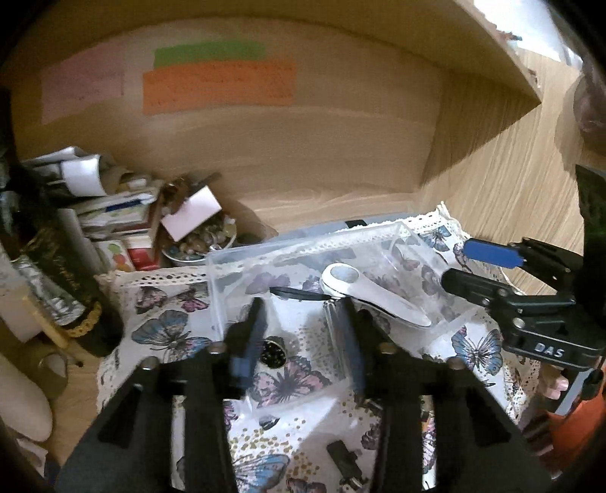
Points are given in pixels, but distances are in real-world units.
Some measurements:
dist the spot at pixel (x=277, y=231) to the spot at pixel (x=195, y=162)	187 mm
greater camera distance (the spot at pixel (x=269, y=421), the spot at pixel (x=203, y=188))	the spot at pixel (x=203, y=188)
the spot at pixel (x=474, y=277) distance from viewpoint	129 mm
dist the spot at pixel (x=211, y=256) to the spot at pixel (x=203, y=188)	89 mm
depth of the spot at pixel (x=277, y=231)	409 mm
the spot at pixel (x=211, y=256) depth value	216 mm
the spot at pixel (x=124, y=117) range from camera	198 mm
